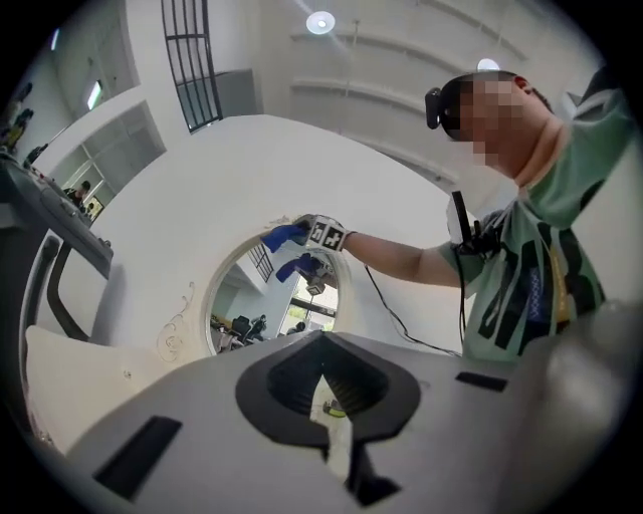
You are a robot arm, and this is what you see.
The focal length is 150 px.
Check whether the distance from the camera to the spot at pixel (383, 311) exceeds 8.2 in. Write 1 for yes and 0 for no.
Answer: 1
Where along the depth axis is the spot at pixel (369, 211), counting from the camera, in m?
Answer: 0.77
